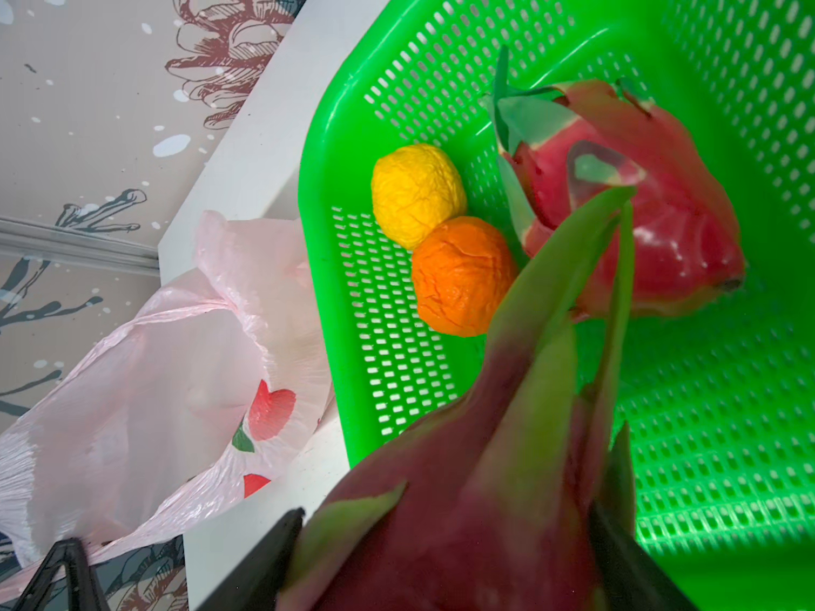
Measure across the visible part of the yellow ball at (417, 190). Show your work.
True span ≈ 6.5 cm
Edges: (375, 217), (455, 167)
Span in the image = sqrt((455 - 375)^2 + (217 - 167)^2) = 94 px
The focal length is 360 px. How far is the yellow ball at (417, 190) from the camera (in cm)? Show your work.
Distance = focal length * true span / span in the image = 360 * 6.5 / 94 = 24.9 cm
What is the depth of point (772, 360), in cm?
18.0
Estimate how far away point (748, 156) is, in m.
0.181
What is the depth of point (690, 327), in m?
0.201
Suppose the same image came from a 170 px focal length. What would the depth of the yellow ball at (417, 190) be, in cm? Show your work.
Distance = focal length * true span / span in the image = 170 * 6.5 / 94 = 11.8 cm
